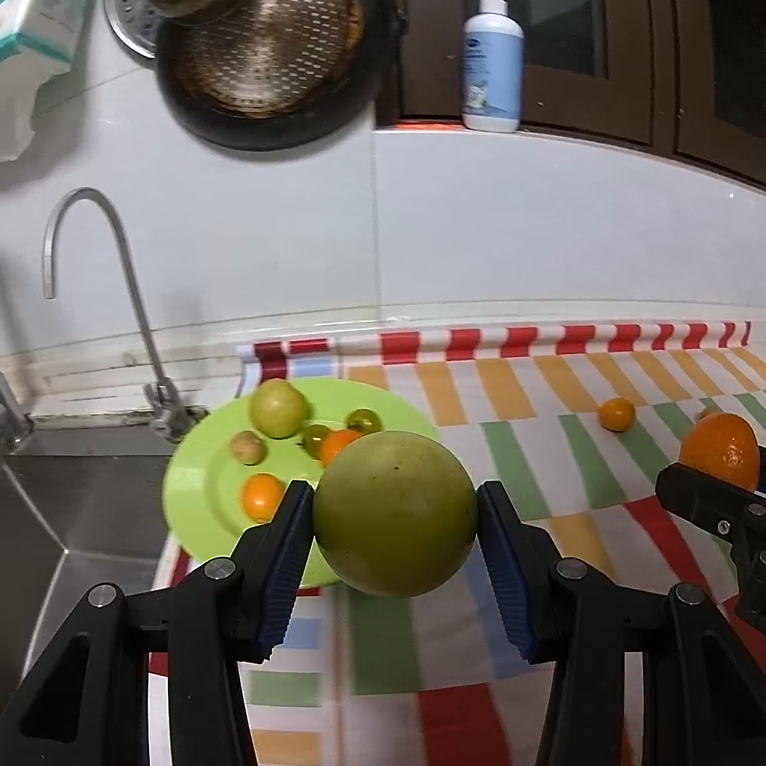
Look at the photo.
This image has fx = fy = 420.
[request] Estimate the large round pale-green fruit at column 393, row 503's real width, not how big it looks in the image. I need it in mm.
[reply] Roughly 44 mm
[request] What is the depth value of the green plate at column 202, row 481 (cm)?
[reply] Roughly 30 cm
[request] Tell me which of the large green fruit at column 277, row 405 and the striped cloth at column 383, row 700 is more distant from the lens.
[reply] The large green fruit
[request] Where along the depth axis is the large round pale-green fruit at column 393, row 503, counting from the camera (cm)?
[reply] Roughly 10 cm
